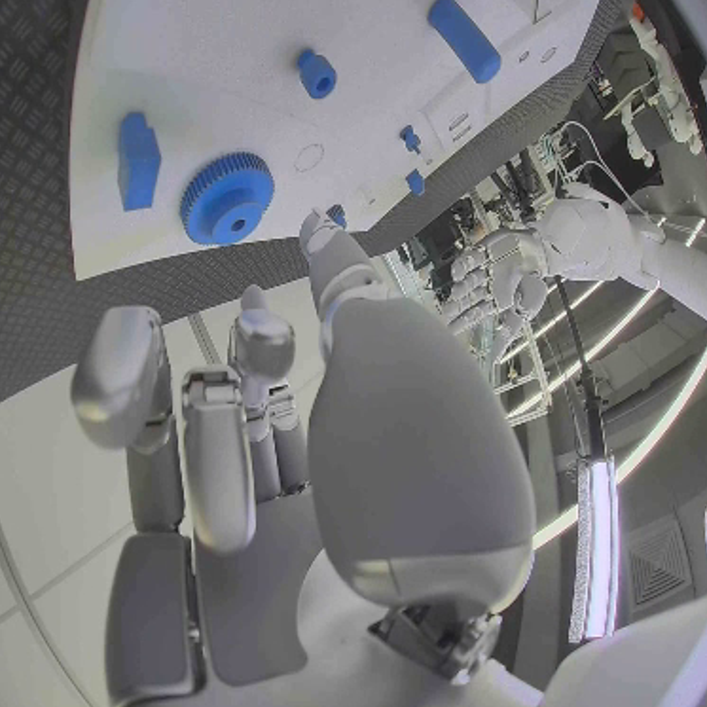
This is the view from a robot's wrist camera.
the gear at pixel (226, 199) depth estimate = 0.121m
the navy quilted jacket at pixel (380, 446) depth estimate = navy quilted jacket not visible
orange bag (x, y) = not visible
